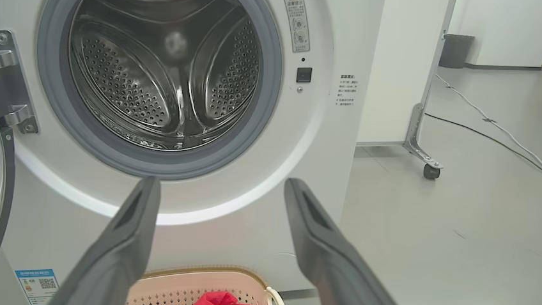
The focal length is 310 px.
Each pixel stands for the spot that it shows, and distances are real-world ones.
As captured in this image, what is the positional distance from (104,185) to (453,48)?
10.826 ft

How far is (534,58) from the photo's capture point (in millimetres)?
3136

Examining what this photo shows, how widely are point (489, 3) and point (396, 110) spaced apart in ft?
7.970

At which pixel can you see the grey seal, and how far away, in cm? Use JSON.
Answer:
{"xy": [52, 71], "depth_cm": 36.1}

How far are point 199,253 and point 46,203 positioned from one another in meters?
0.252

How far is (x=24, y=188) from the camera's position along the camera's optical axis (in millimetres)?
387

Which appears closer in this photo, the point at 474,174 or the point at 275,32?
the point at 275,32

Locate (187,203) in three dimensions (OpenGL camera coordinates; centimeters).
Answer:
(-13.0, -8.0, -47.5)

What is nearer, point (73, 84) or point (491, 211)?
point (73, 84)

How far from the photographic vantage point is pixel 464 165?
1.268 meters

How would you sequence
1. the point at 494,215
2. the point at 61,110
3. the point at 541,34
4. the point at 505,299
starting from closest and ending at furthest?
the point at 61,110
the point at 505,299
the point at 494,215
the point at 541,34

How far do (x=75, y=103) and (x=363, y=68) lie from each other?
38.4cm

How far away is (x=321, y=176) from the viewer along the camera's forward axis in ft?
1.608

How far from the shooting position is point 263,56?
0.390m

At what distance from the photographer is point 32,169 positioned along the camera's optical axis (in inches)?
14.85

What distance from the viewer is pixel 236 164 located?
1.523ft

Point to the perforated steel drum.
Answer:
(163,59)

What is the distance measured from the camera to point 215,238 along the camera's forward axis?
510 mm

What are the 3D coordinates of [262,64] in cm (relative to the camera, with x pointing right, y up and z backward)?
(-1.1, 11.1, -39.7)
